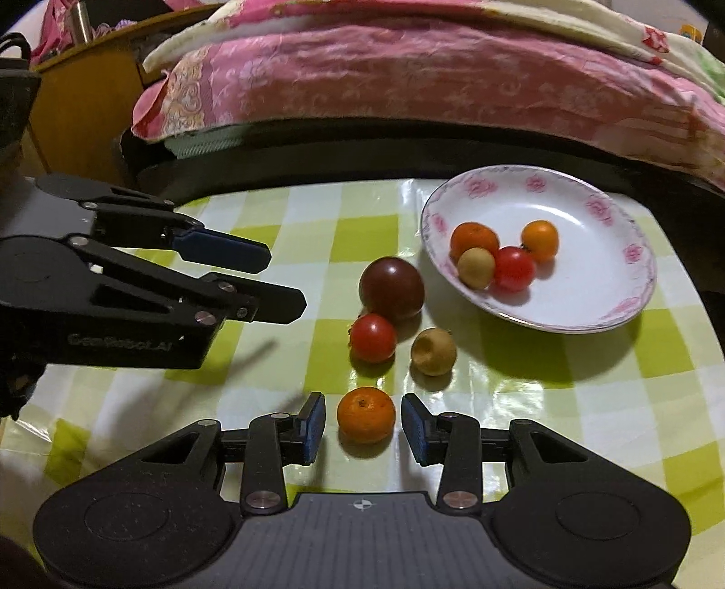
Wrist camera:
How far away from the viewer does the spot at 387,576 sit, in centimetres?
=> 3.8 centimeters.
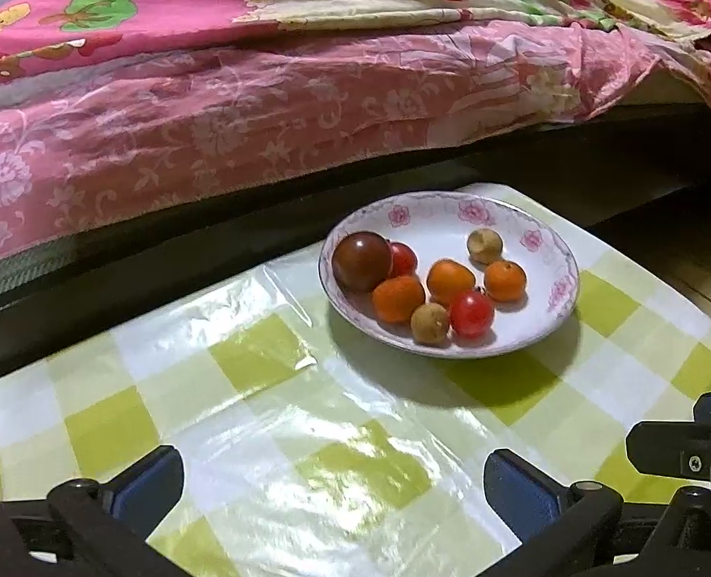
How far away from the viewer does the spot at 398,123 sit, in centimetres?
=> 41.0 centimeters.
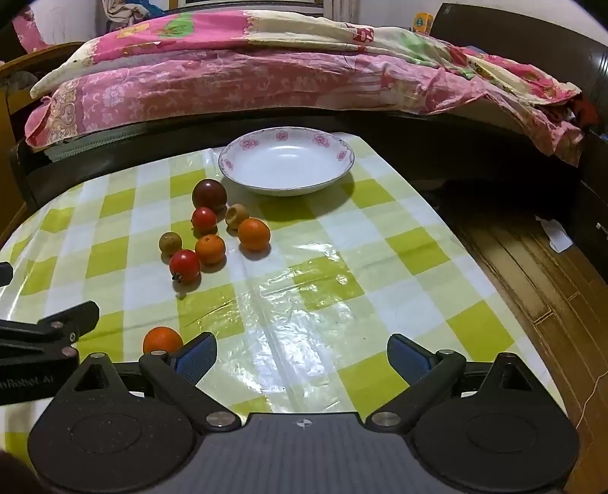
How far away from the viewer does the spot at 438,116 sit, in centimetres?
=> 49.3 centimeters.
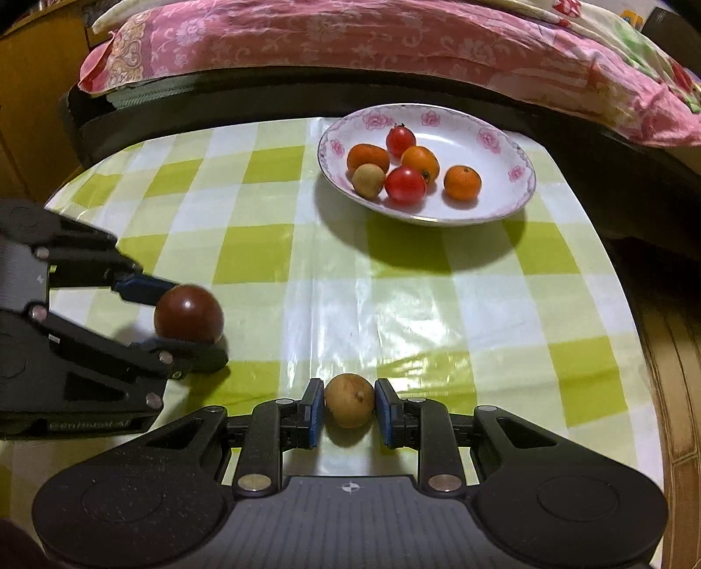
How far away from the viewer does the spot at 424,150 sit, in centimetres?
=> 23.5 centimeters.
